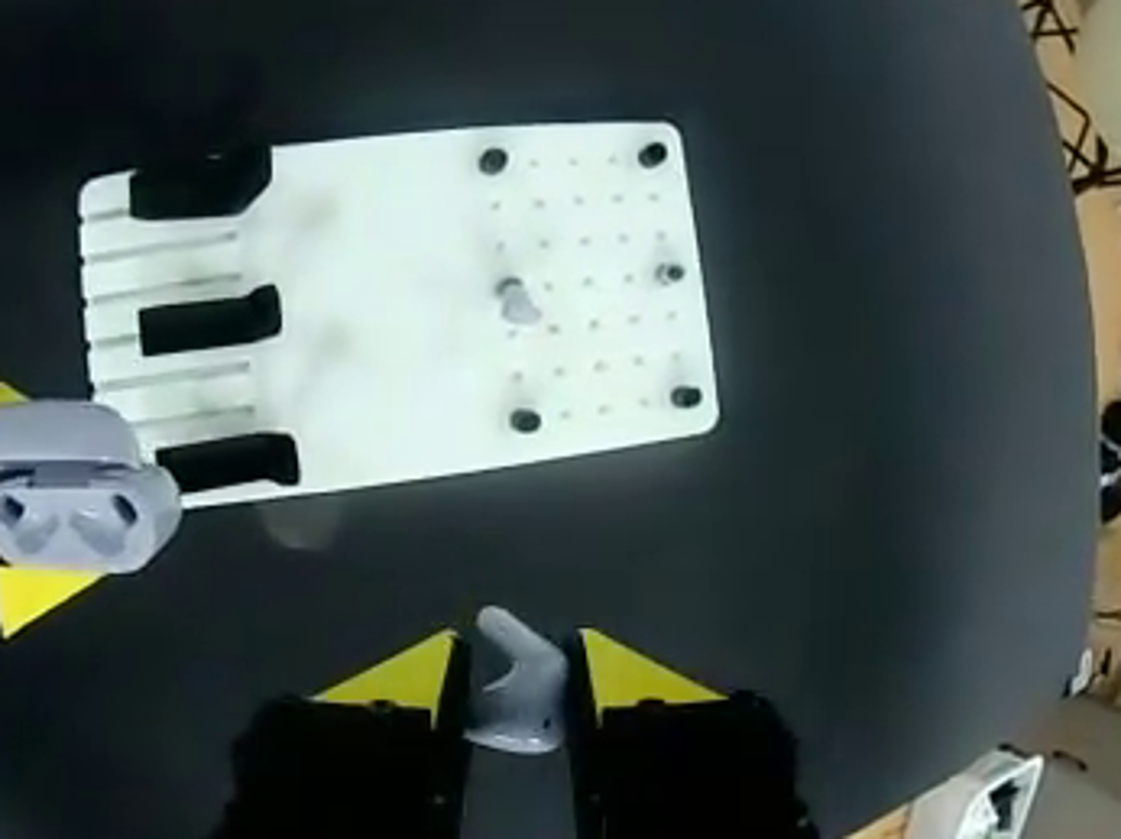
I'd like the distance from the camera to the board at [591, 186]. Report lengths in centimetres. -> 31.8cm
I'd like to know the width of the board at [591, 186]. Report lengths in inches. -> 6.2in
